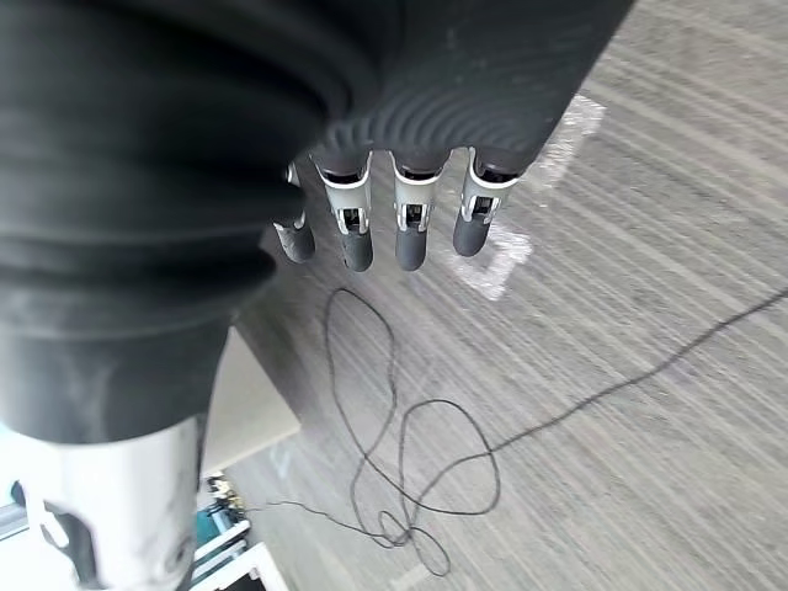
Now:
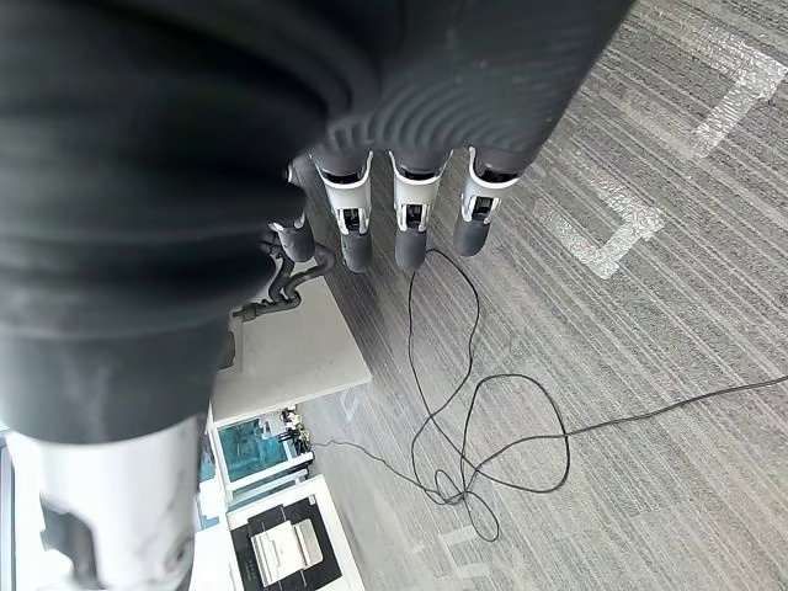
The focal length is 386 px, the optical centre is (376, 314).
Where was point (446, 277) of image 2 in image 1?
[358, 315]
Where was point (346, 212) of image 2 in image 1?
on the gripper
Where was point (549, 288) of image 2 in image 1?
[451, 315]
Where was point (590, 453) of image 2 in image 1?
[515, 466]
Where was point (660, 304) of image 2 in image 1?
[543, 318]
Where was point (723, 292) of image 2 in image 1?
[590, 301]
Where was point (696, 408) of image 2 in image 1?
[592, 408]
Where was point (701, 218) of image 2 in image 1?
[560, 239]
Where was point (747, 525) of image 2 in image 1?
[657, 508]
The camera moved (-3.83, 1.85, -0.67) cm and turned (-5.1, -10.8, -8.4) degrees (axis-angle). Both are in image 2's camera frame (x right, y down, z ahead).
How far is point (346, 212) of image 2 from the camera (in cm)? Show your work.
Match in image 1: it moves with the camera, so can't triangulate
Depth by eye ~ 18.8 cm
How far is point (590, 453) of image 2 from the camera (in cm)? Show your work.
Match in image 1: (515, 466)
Lens distortion: small
With the camera's turn undone = (515, 466) rotated by (5.1, 10.8, 8.4) degrees = (574, 463)
Shift in x = 574 - 590 = -16 px
Pixels from centre = 574 - 376 = 198 px
Depth = (focal length * move right - pixels from centre * move ahead) / shift = (386 * (-3.83) - 198 * (-0.67)) / (-16) = (-1478.38 - (-132.66)) / (-16) = -1345.72 / (-16) = 84.1 cm
